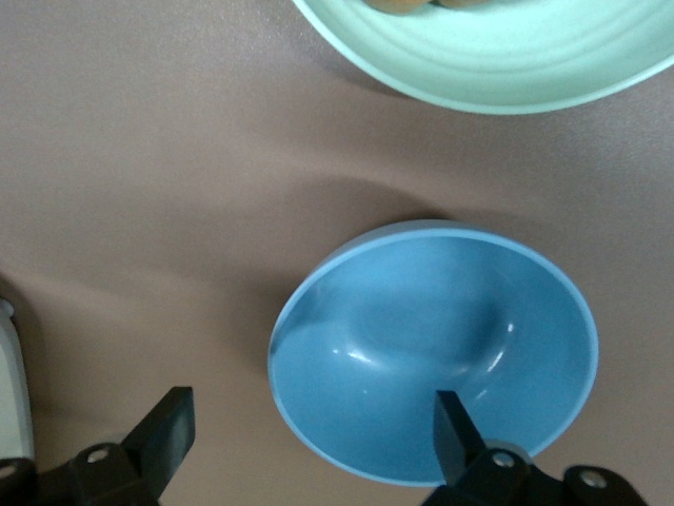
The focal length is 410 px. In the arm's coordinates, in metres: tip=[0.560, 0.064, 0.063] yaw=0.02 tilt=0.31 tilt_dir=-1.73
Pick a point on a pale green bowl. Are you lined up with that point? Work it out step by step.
Pale green bowl: pixel (497, 57)
Spot straight below the gripper: (325, 344)
Error right in the picture ≈ 0.072 m
Error up in the picture ≈ 0.131 m
Picture right, in the arm's axes = (cos(yaw), sin(yaw)) = (cos(0.02), sin(0.02)) = (1.000, 0.020)
Picture up, in the arm's axes = (-sin(yaw), cos(yaw)) = (-0.020, 1.000)
Move = error right * picture right + error up * picture up = 0.072 * (1.000, 0.020) + 0.131 * (-0.020, 1.000) = (0.069, 0.132) m
Target = tip + move = (0.560, 0.064) + (0.069, 0.132) = (0.629, 0.196) m
Length of the move = sqrt(0.069^2 + 0.132^2) = 0.149 m
Lined up (within 0.02 m)? 0.149 >= 0.02, so no
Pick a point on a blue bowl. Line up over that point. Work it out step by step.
Blue bowl: pixel (419, 308)
Spot straight below the gripper: (325, 344)
Error right in the picture ≈ 0.048 m
Error up in the picture ≈ 0.012 m
Picture right, in the arm's axes = (cos(yaw), sin(yaw)) = (cos(0.02), sin(0.02)) = (1.000, 0.020)
Picture up, in the arm's axes = (-sin(yaw), cos(yaw)) = (-0.020, 1.000)
Move = error right * picture right + error up * picture up = 0.048 * (1.000, 0.020) + 0.012 * (-0.020, 1.000) = (0.048, 0.013) m
Target = tip + move = (0.560, 0.064) + (0.048, 0.013) = (0.608, 0.077) m
Length of the move = sqrt(0.048^2 + 0.013^2) = 0.050 m
Lined up before the move (within 0.02 m)? 0.050 >= 0.02, so no
